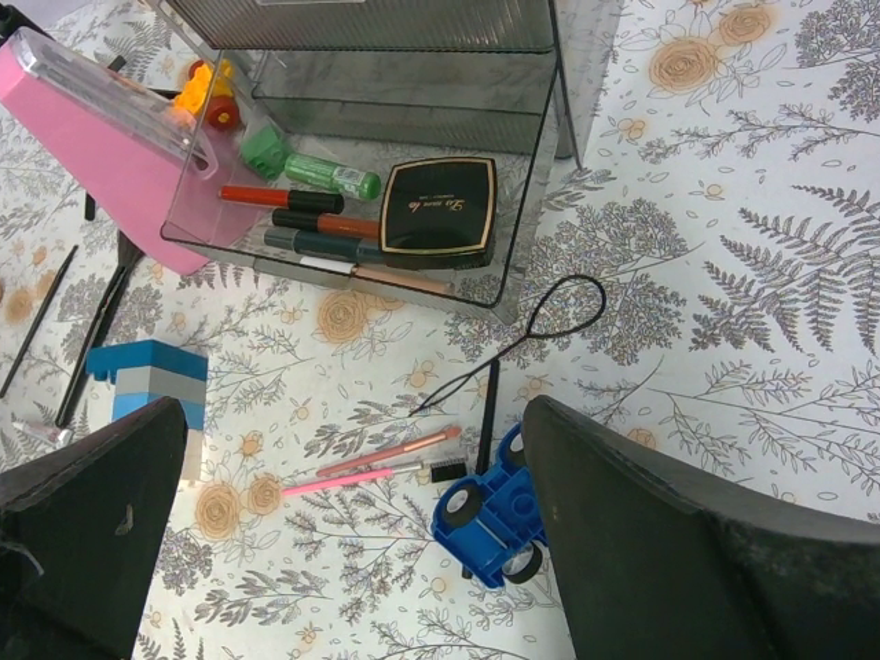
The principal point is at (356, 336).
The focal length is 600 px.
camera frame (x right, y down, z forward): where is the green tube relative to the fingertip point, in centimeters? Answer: (-2.8, -12.7, 24.3)
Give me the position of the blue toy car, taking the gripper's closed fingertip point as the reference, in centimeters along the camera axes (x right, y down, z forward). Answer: (7.1, 8.1, 17.4)
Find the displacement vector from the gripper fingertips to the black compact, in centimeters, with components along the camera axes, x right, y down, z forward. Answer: (5.0, -10.3, 19.2)
